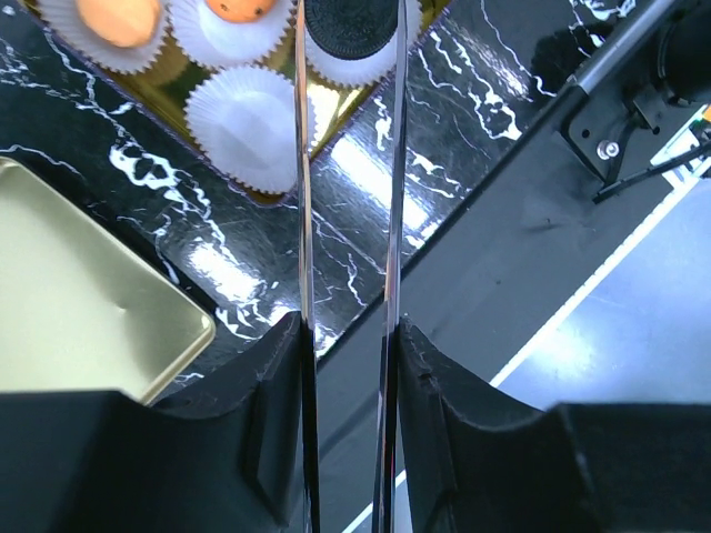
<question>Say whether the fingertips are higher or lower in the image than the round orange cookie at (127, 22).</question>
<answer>lower</answer>
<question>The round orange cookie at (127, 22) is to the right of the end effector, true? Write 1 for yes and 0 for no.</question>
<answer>0</answer>
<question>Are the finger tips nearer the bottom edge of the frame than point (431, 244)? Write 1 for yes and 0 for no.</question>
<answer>1</answer>
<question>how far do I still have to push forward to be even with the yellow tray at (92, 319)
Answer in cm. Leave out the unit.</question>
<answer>9</answer>
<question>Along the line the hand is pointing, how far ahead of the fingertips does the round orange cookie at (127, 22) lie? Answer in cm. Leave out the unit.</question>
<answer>18</answer>
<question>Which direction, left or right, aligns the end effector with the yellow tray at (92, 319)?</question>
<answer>left</answer>
